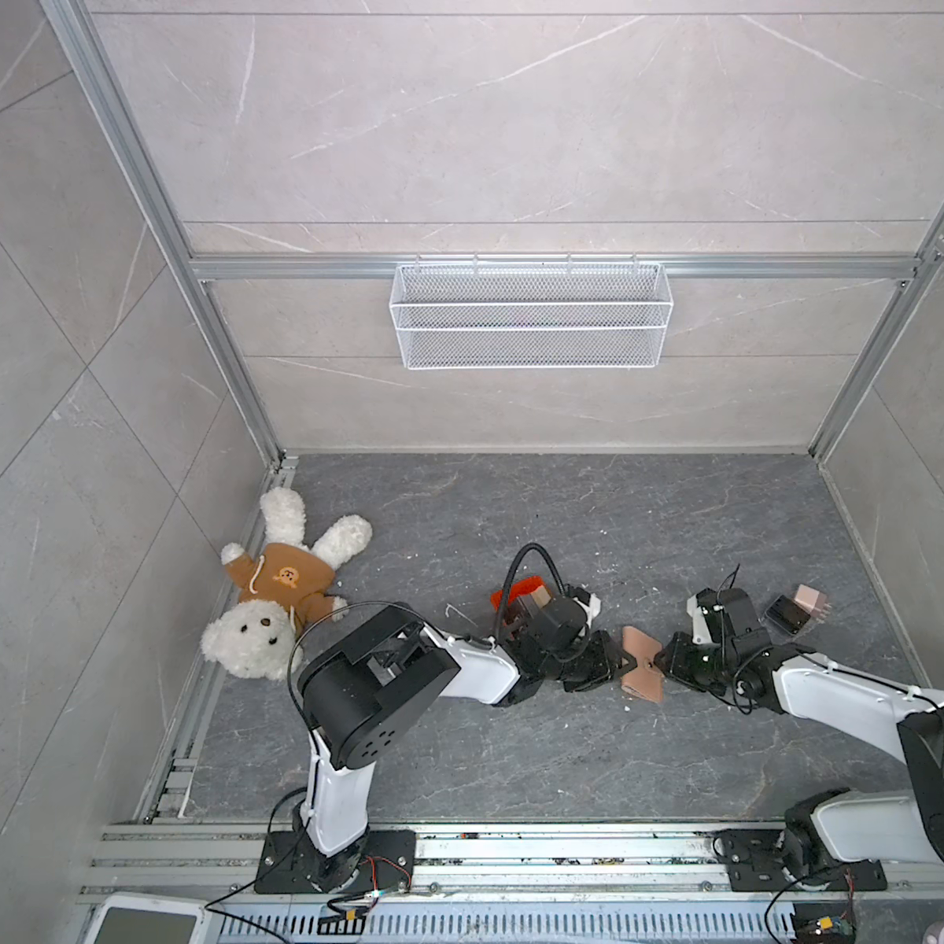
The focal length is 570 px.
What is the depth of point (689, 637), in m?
0.835
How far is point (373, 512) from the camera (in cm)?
113.7
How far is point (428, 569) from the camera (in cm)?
104.8
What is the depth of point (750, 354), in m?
1.090
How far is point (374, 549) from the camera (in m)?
1.070
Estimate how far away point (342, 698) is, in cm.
50.0
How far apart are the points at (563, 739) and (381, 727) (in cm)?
44.1
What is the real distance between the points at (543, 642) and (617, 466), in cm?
56.9
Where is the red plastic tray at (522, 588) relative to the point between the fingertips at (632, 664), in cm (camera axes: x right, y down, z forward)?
-16.9, -10.3, 9.0
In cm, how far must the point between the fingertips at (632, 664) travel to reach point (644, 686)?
4.1
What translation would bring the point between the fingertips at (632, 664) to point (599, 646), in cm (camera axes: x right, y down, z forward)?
-6.0, -4.7, -7.3
